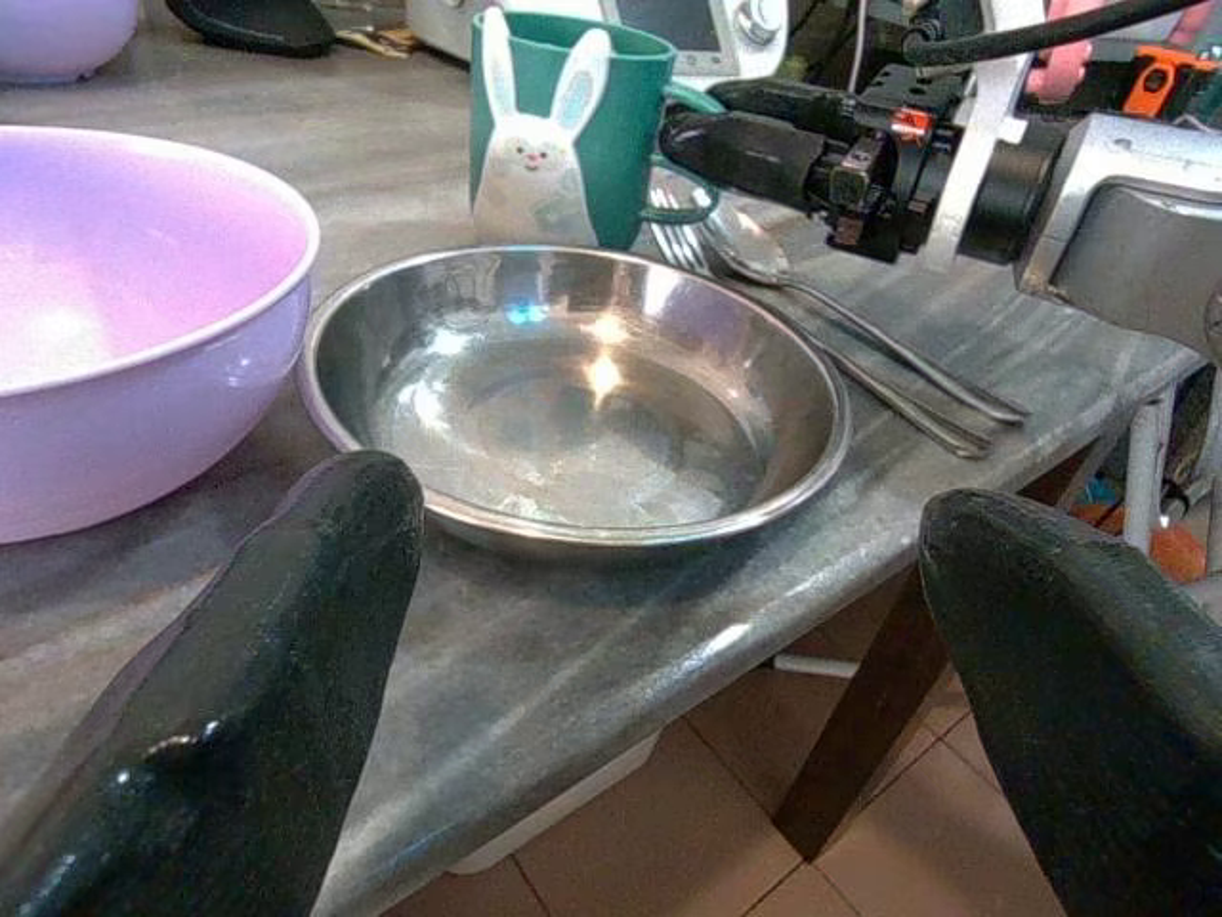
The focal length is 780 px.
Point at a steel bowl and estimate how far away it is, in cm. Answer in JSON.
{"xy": [579, 400], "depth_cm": 26.0}
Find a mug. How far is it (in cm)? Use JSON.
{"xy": [569, 90], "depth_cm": 27.3}
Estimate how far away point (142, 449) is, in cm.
15.5
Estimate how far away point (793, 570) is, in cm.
21.6
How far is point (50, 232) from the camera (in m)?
0.220
